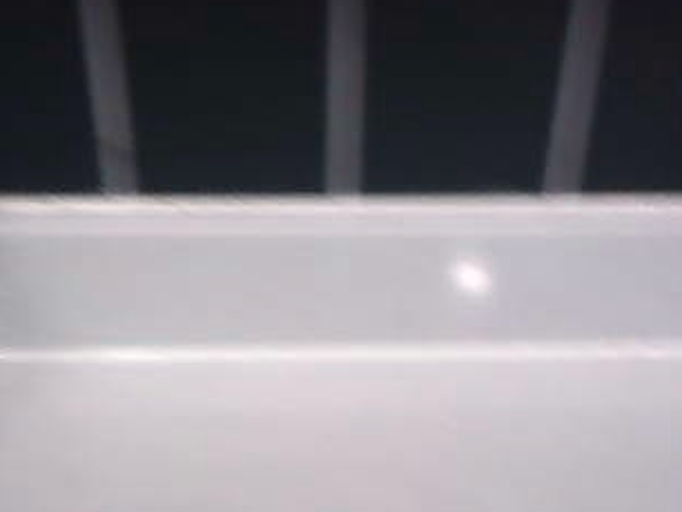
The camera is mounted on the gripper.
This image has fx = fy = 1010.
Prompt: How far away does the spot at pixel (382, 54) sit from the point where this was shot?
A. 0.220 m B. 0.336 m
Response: B

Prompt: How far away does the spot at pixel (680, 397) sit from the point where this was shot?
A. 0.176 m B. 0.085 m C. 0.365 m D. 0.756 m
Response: C

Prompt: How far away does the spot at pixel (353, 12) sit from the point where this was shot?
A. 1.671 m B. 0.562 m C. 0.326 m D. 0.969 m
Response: C

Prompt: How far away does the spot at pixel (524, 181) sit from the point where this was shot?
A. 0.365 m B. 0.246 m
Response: A

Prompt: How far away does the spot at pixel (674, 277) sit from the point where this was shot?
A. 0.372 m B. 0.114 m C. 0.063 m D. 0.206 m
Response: A

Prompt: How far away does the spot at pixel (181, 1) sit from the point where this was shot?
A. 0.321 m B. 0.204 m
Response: A

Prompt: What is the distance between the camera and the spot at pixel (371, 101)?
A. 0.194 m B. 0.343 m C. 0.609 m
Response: B

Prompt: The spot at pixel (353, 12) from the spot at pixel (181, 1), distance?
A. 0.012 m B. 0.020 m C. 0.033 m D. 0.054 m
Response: D

